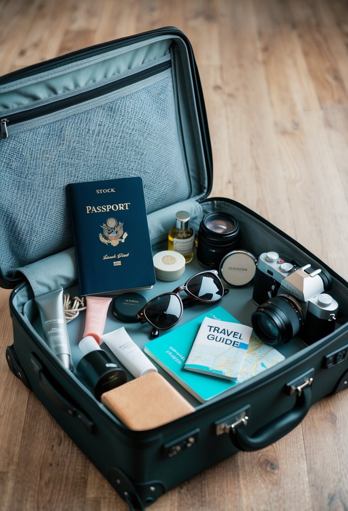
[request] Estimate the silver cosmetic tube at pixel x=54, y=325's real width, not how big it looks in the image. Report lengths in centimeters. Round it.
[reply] 3 cm
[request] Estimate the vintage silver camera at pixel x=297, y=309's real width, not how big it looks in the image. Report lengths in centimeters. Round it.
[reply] 12 cm
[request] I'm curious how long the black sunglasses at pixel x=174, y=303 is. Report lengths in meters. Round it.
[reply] 0.13 m
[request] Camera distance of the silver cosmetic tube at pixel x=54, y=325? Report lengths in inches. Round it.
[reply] 44 in
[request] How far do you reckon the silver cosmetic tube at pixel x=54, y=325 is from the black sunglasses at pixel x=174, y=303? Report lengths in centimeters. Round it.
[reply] 18 cm
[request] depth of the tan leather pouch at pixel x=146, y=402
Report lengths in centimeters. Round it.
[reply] 101 cm
